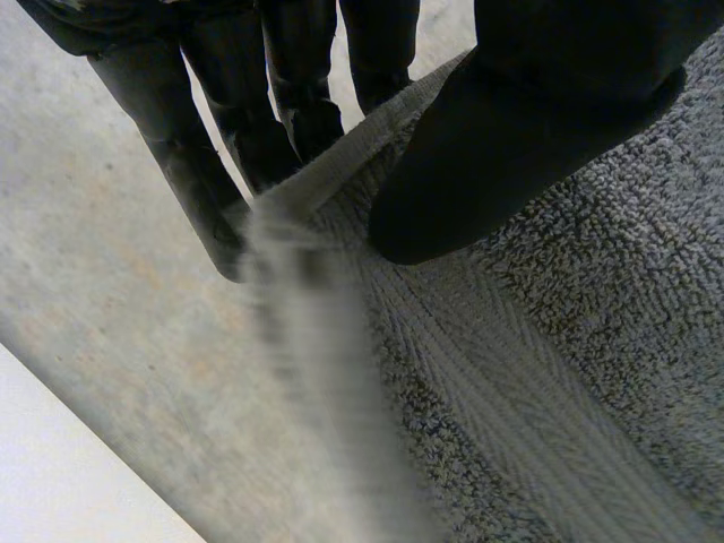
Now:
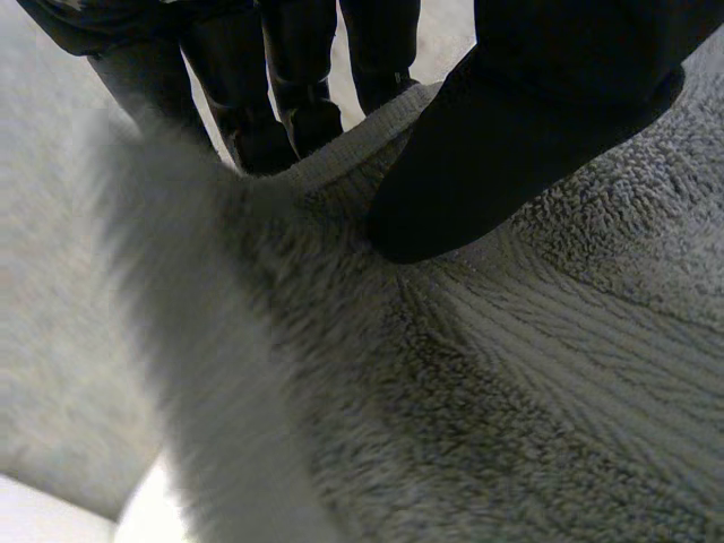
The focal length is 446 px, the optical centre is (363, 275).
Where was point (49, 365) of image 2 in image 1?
[289, 498]
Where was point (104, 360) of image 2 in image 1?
[326, 499]
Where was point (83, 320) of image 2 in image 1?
[316, 466]
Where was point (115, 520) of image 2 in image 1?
out of view
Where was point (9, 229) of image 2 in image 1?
[282, 393]
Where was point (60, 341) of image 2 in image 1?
[299, 479]
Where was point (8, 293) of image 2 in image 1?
[273, 439]
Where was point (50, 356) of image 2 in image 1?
[291, 491]
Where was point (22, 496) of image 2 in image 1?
out of view
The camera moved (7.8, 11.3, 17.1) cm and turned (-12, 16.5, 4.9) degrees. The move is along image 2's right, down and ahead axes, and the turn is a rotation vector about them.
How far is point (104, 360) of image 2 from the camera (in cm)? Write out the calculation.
Same point in image 1: (326, 499)
Lens distortion: small
With the camera's turn undone = (326, 499) rotated by (12, -16.5, -4.9) degrees = (214, 408)
Parallax in x = 214 - 104 = 110 px
Pixels from centre = 214 - 363 = -149 px
Depth = (focal length × move right - pixels from centre × move ahead) / parallax = (446 × 7.8 - (-149) × 17.1) / 110 = (3478.8 - (-2547.9)) / 110 = 6026.7 / 110 = 54.8 cm
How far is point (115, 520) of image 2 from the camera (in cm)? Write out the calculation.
Same point in image 1: out of view, so can't triangulate
Depth ≈ 54.8 cm
